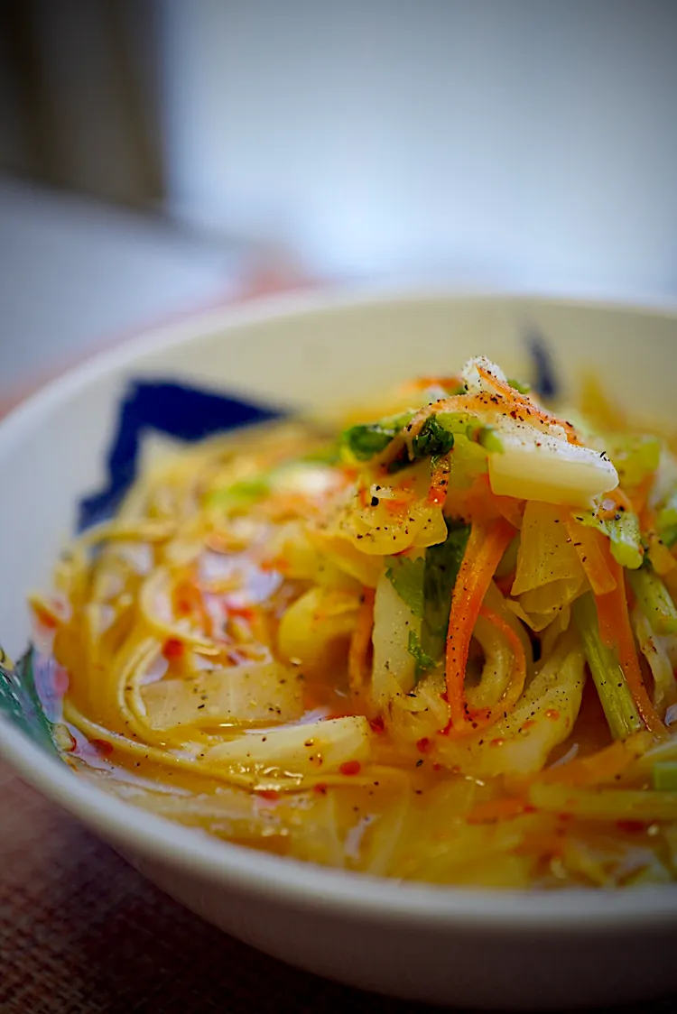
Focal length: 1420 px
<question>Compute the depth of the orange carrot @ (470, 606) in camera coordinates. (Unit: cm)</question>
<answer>30.8 cm</answer>
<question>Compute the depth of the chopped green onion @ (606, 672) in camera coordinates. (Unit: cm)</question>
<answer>31.2 cm</answer>
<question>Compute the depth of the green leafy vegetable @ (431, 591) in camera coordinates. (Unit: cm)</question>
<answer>31.8 cm</answer>
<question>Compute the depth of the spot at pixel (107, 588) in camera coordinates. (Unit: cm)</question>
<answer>38.0 cm</answer>
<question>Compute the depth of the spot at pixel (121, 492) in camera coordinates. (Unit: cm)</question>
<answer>40.9 cm</answer>
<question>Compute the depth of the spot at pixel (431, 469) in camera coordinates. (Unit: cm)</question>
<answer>31.4 cm</answer>
